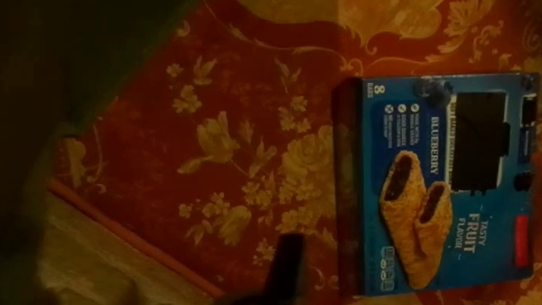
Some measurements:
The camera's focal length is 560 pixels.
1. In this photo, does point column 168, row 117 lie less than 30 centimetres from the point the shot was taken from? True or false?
false
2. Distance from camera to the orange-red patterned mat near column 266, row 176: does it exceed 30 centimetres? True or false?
true
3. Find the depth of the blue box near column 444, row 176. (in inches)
19.8 inches
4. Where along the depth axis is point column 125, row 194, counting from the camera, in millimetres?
522 millimetres
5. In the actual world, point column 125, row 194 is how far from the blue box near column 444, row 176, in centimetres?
29.0 centimetres
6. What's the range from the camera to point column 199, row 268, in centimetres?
54.1 centimetres
